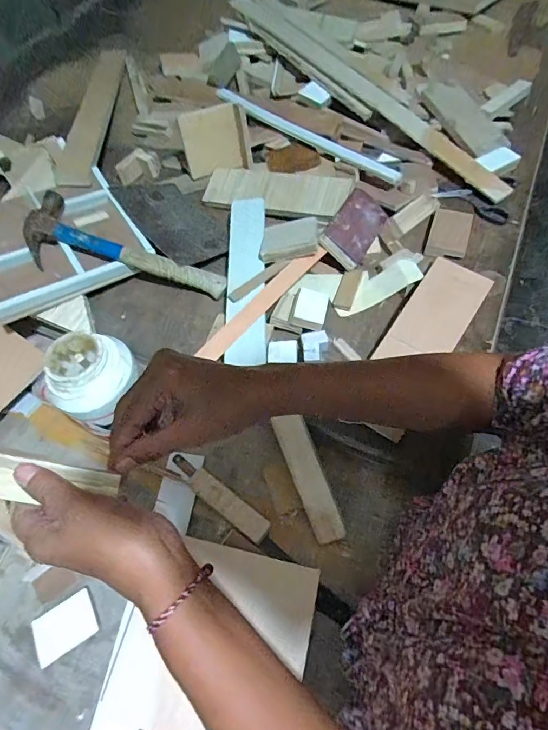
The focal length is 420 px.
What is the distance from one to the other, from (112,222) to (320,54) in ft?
1.841

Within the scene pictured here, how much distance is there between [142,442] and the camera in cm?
27.6

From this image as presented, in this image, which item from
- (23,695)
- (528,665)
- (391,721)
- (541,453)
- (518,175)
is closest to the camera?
(528,665)

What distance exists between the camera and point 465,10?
971 mm

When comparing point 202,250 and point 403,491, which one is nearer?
point 403,491

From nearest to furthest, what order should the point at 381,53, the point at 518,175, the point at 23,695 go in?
the point at 23,695 < the point at 518,175 < the point at 381,53

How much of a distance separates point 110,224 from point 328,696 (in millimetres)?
653

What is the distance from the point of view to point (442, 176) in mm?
690

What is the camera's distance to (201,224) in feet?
2.177

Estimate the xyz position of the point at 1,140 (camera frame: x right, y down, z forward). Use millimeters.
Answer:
(-512, -422, 791)

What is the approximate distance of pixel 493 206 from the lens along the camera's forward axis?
640mm

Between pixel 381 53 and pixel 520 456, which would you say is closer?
pixel 520 456

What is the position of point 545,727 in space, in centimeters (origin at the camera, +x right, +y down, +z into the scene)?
(11.2, 15.0, 17.4)

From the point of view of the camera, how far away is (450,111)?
2.422 feet

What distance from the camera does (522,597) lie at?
0.718ft

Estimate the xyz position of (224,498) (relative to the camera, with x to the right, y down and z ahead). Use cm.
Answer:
(-5.8, 15.5, 48.9)

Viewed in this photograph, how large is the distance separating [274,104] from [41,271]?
57.8 cm

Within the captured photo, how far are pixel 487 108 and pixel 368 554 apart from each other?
762 mm

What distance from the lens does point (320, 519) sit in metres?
0.469

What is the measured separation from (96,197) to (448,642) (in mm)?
692

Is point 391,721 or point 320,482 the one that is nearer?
point 391,721

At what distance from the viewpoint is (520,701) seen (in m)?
0.188

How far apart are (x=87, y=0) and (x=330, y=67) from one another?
0.934m
